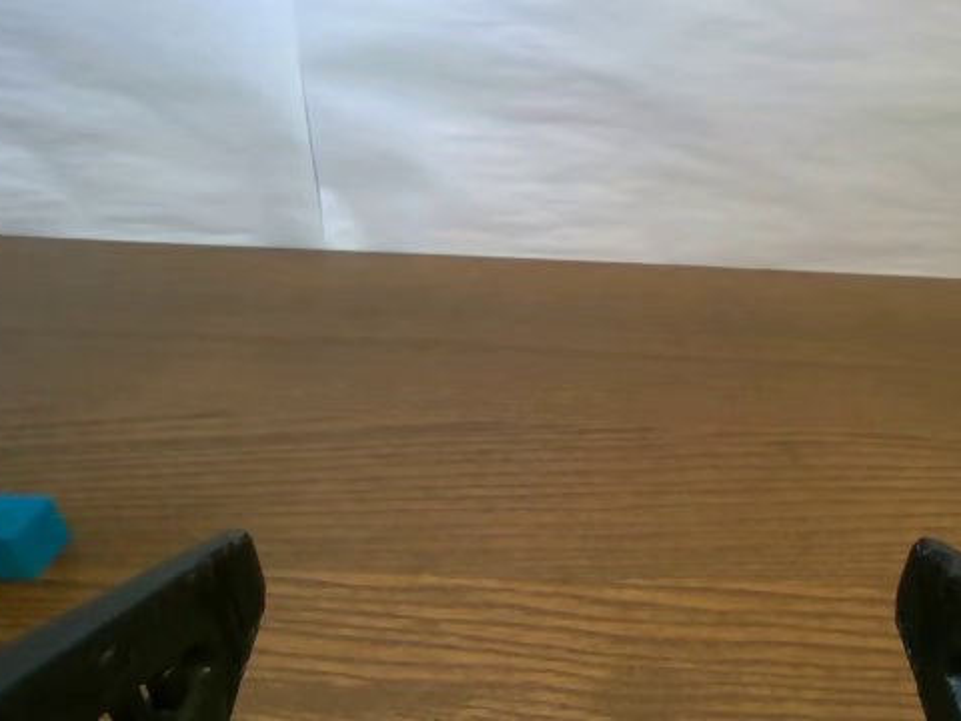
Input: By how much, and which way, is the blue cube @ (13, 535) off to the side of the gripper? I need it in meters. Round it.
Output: About 0.25 m to the left.
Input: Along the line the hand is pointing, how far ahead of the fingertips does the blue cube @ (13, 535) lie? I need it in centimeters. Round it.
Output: Approx. 14 cm.
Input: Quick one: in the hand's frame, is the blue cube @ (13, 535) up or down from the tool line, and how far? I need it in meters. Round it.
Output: The gripper should go 0.13 m down.
